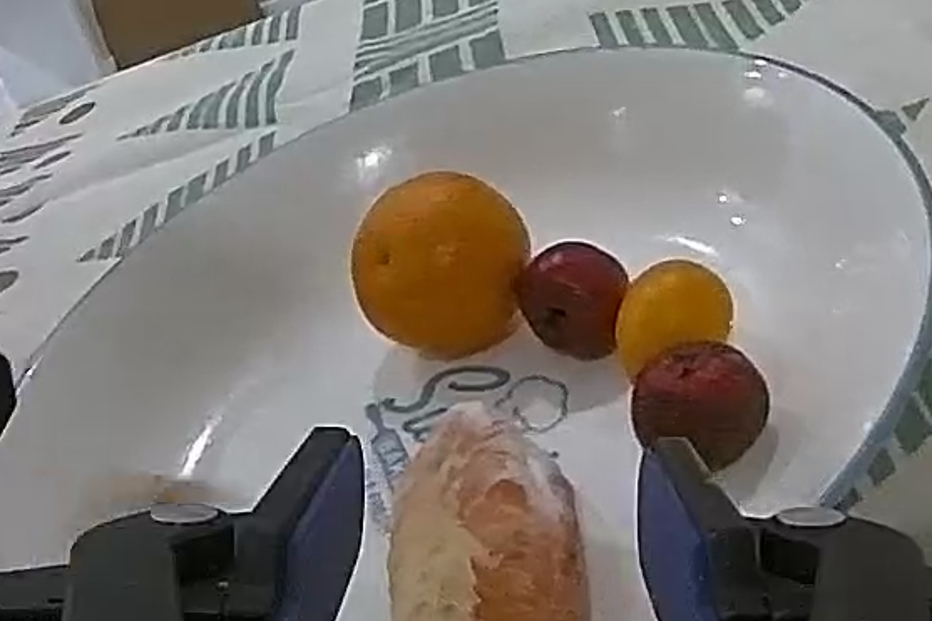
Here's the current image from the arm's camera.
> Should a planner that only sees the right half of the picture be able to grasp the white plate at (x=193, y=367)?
no
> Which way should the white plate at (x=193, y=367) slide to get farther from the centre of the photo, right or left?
left
